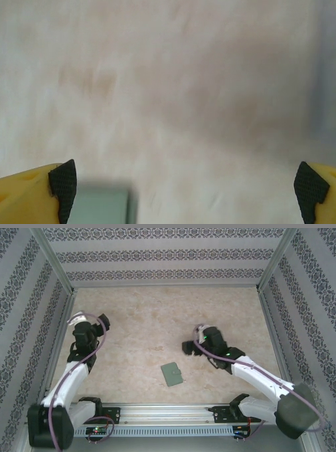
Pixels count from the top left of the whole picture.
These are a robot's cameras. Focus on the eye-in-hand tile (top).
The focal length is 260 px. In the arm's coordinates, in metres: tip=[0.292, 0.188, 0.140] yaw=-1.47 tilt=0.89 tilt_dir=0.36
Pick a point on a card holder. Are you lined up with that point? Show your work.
Card holder: at (103, 211)
Where the gripper would land if it went straight down: (230, 182)
Error right in the image ≈ -0.109 m
Error up in the image ≈ -0.023 m
Image right, in the arm's axes = (cos(yaw), sin(yaw)) = (cos(-1.47), sin(-1.47)) = (0.101, -0.995)
Image up, in the arm's axes = (-sin(yaw), cos(yaw)) = (0.995, 0.101)
Move = error right · image right + error up · image up = -0.109 · (0.101, -0.995) + (-0.023) · (0.995, 0.101) = (-0.034, 0.106) m
Goal = tip + move = (0.292, 0.188) + (-0.034, 0.106) = (0.258, 0.294) m
Length of the move = √((-0.034)² + 0.106²) = 0.111 m
Lined up (within 0.02 m)? 0.111 ≥ 0.02, so no
